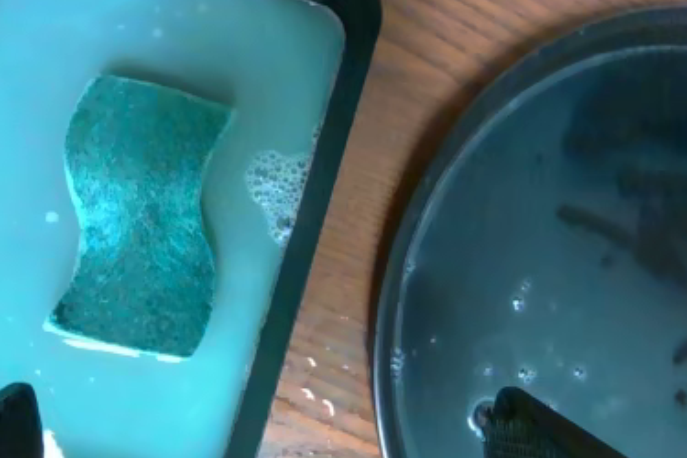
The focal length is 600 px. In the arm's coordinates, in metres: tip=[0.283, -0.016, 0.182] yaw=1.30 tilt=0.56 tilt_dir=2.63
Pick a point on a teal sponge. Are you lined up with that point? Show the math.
Teal sponge: pixel (141, 217)
Spot straight below the gripper: (205, 319)
Offset right in the image ≈ -0.028 m
Offset up in the image ≈ 0.043 m
Image right, in the arm's axes = (cos(yaw), sin(yaw)) = (cos(1.30), sin(1.30)) = (0.267, 0.964)
Image up, in the arm's axes = (-sin(yaw), cos(yaw)) = (-0.964, 0.267)
Move = offset right * image right + offset up * image up = -0.028 * (0.267, 0.964) + 0.043 * (-0.964, 0.267) = (-0.049, -0.016) m
Goal = tip + move = (0.283, -0.016) + (-0.049, -0.016) = (0.234, -0.032) m
Length of the move = sqrt((-0.049)^2 + (-0.016)^2) = 0.052 m
Lined up (within 0.02 m)? 0.052 >= 0.02, so no
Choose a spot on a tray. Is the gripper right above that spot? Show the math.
Tray: pixel (627, 244)
Spot straight below the gripper: (205, 319)
Offset right in the image ≈ 0.223 m
Offset up in the image ≈ 0.035 m
Image right, in the arm's axes = (cos(yaw), sin(yaw)) = (cos(1.30), sin(1.30)) = (0.267, 0.964)
Image up, in the arm's axes = (-sin(yaw), cos(yaw)) = (-0.964, 0.267)
Move = offset right * image right + offset up * image up = 0.223 * (0.267, 0.964) + 0.035 * (-0.964, 0.267) = (0.026, 0.224) m
Goal = tip + move = (0.283, -0.016) + (0.026, 0.224) = (0.309, 0.208) m
Length of the move = sqrt(0.026^2 + 0.224^2) = 0.226 m
Lined up (within 0.02 m)? 0.226 >= 0.02, so no
